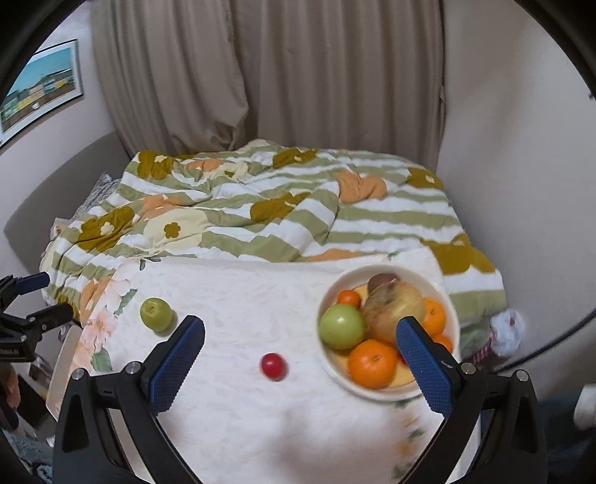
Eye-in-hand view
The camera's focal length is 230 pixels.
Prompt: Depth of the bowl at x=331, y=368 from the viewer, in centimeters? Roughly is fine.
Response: 23 cm

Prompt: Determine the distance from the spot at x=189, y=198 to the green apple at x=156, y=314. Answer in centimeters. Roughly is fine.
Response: 73 cm

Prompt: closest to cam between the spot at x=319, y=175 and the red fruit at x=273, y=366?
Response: The red fruit at x=273, y=366

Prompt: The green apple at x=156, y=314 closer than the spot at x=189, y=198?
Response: Yes

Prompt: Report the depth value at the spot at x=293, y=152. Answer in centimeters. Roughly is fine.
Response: 114 cm

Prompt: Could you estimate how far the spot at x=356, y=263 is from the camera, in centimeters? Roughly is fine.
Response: 39 cm

